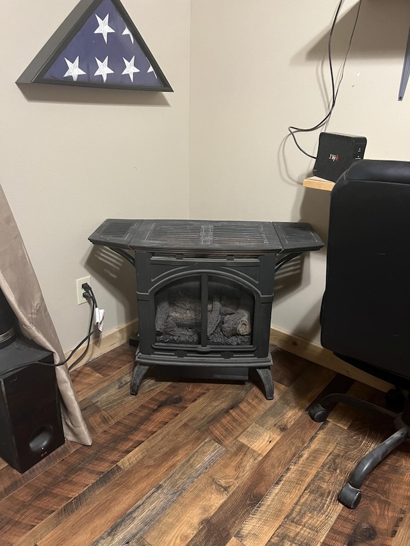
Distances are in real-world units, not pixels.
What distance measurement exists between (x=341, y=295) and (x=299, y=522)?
0.65 m

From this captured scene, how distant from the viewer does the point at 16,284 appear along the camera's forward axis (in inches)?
48.1

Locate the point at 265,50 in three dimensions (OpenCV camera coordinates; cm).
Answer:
(24, -88, 168)

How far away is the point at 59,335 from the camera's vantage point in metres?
1.73

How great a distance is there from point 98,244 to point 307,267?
2.84ft

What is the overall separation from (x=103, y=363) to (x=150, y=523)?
31.6 inches

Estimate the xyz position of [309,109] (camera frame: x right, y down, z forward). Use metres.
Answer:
(0.40, -0.63, 1.63)

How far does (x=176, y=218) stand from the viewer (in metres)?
2.10

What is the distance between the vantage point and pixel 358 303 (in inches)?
46.9

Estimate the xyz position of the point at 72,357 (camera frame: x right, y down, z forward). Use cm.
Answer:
(-56, 36, 180)

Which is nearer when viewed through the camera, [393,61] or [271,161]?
[393,61]

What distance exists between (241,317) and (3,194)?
0.90 m

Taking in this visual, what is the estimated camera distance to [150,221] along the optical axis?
1.75 metres

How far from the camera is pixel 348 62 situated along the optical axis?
1489 millimetres

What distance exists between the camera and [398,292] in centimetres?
110

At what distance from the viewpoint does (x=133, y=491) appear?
1.27 metres

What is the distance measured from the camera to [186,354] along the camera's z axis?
1638mm

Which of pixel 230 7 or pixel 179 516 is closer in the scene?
pixel 179 516

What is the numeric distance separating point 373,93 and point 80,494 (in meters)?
1.60

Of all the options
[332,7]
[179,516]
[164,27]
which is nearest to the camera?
[179,516]

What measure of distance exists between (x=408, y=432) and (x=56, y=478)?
1.11 metres

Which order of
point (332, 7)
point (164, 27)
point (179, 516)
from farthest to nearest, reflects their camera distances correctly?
1. point (164, 27)
2. point (332, 7)
3. point (179, 516)

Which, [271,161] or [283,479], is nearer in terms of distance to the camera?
[283,479]
